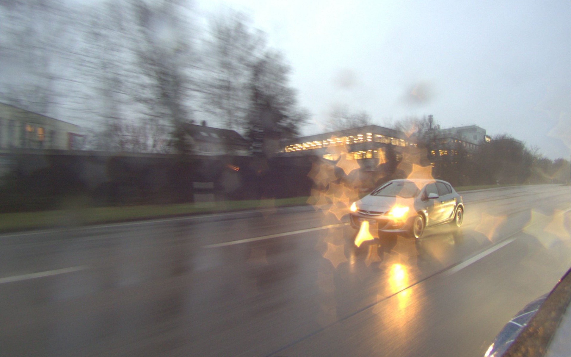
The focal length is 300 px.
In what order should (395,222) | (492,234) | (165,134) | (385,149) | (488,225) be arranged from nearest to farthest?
1. (395,222)
2. (492,234)
3. (488,225)
4. (165,134)
5. (385,149)

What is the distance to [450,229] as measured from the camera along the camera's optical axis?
8.22 metres

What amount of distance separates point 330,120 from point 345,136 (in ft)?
19.7

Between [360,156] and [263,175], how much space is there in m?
20.4

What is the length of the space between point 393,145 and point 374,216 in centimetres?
3799

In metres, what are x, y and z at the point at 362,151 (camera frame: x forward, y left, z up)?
(36.52, -10.05, 2.75)

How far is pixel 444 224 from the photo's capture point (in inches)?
323

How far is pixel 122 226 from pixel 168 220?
1.43 meters

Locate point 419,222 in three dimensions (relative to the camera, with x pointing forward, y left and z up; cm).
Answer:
(727, -340, -111)

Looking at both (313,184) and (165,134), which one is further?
(313,184)

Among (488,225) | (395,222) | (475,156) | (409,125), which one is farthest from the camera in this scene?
(475,156)

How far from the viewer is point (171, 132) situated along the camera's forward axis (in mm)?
15493

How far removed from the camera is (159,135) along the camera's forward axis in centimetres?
1826

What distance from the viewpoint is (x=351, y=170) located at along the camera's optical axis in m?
28.6

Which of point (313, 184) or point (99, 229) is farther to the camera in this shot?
point (313, 184)

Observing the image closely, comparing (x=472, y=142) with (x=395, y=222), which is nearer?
(x=395, y=222)

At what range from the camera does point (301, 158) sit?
80.7 feet

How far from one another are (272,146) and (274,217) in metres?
12.1

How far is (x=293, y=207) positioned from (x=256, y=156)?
9.70m

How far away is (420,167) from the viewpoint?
42413 mm

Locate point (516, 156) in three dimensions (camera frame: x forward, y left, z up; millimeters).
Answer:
(68628, -54529, 4122)

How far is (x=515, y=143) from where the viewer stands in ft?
224

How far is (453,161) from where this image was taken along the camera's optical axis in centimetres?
4967
